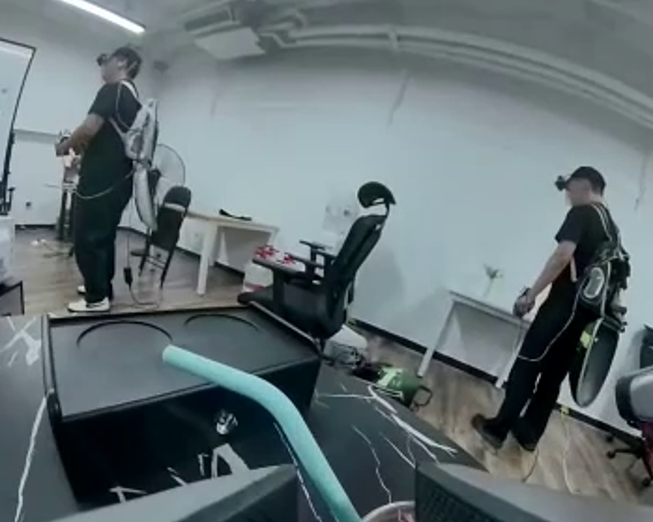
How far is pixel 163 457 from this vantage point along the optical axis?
6.51 inches

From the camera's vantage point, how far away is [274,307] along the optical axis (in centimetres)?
145.1

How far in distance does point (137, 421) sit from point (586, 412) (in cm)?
339.2

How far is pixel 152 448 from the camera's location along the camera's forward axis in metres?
0.16

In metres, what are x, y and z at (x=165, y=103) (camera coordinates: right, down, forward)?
(-2.803, -2.856, 4.595)

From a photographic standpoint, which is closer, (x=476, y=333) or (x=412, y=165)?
(x=476, y=333)

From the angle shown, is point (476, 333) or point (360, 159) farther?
point (360, 159)

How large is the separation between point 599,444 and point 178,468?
3.13 m

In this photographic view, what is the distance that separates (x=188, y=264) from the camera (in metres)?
3.68

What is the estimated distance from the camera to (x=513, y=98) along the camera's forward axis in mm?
2357

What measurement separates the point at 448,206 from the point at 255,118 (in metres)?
2.69

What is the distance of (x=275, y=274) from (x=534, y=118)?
2.77 m

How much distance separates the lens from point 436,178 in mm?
2653

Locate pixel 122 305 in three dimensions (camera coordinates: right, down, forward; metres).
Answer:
(-1.617, 0.281, 1.997)

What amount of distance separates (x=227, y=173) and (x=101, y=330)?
398.6 cm

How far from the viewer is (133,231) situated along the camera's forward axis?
482.3cm

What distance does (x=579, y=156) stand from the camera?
206.7 centimetres

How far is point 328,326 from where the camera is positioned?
1489 mm

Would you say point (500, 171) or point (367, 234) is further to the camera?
point (500, 171)

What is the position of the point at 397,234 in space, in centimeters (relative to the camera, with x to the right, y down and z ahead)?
(69.9, -27.4, 279.7)

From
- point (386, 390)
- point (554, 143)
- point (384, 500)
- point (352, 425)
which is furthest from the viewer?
point (554, 143)

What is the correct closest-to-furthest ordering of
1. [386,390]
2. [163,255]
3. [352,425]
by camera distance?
[352,425] → [386,390] → [163,255]

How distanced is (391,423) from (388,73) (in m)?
3.53
